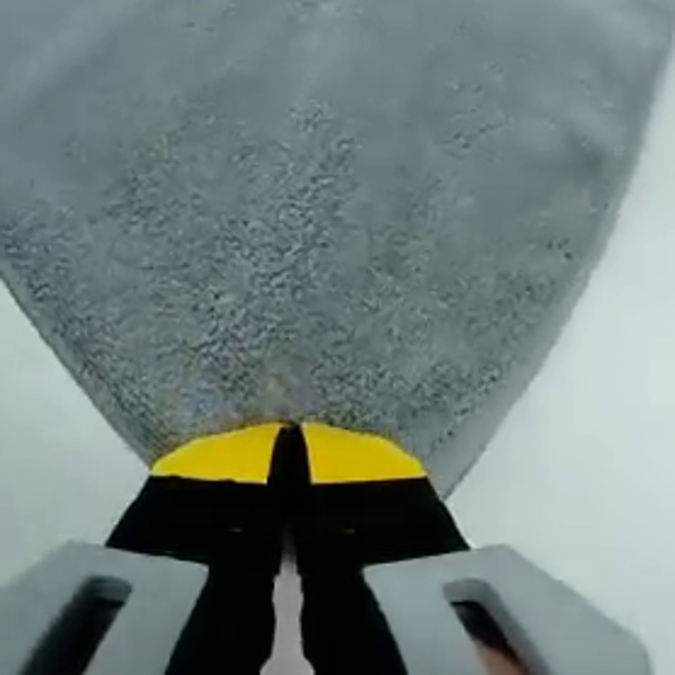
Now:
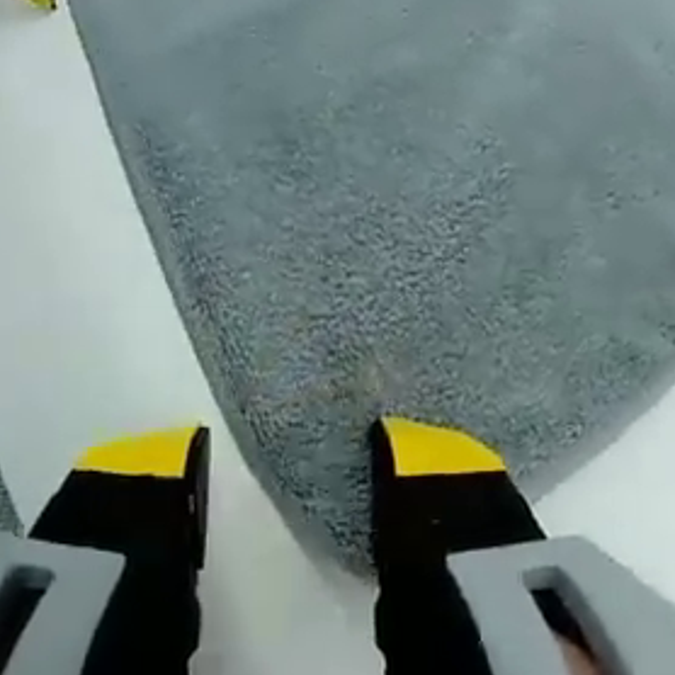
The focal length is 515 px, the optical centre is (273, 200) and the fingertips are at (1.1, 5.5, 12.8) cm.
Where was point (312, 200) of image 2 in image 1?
[163, 232]
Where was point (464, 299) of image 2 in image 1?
[339, 284]
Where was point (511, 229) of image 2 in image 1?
[366, 198]
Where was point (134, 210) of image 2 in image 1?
[3, 289]
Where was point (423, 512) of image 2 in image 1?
[336, 520]
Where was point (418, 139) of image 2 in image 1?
[255, 138]
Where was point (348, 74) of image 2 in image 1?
[173, 93]
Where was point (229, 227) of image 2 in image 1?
[94, 282]
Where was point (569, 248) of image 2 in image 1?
[434, 197]
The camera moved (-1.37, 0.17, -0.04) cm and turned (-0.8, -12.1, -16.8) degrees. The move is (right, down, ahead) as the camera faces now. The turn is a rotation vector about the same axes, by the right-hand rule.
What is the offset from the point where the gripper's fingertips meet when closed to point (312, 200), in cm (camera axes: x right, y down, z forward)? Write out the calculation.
In image 1: (163, 232)
Lens distortion: small
With the camera's turn undone = (163, 232) rotated by (0.8, 12.1, 16.8) degrees = (269, 207)
Parallax in x = 269 - 312 = -43 px
Pixels from centre = 269 - 273 = -4 px
Depth = (focal length * move right - pixels from centre * move ahead) / parallax = (515 * (-1.37) - (-4) * (-0.04)) / (-43) = (-705.55 - 0.16) / (-43) = -705.71 / (-43) = 16.4 cm
Right of the camera = (x - centre x) * depth / focal length = (312 - 273) * 16.4 / 515 = 1.2 cm
Down from the camera = (y - centre y) * depth / focal length = (200 - 200) * 16.4 / 515 = 0.0 cm
From the fingertips = (right, down, depth) - fingertips = (1.2, 0.0, 16.4) - (1.1, 5.5, 12.8) = (0.1, -5.5, 3.6) cm
Between the fingers? no
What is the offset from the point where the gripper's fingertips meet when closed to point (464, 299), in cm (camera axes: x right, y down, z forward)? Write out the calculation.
In image 1: (339, 284)
Lens distortion: too large to triangulate
Estimated depth ≈ 13.4 cm
Right of the camera ≈ 5.3 cm
Down from the camera ≈ 2.8 cm
From the fingertips = (right, down, depth) - fingertips = (5.3, 2.8, 13.4) - (1.1, 5.5, 12.8) = (4.2, -2.7, 0.6) cm
Between the fingers? no
